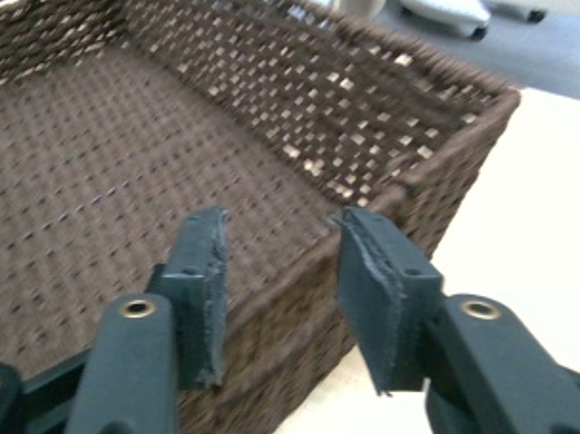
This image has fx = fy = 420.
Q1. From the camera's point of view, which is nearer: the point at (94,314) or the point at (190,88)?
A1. the point at (94,314)

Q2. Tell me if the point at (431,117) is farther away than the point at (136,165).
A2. no

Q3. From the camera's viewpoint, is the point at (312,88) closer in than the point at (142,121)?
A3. yes

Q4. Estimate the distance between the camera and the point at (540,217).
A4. 306 millimetres

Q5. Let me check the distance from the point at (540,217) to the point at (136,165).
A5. 290 millimetres

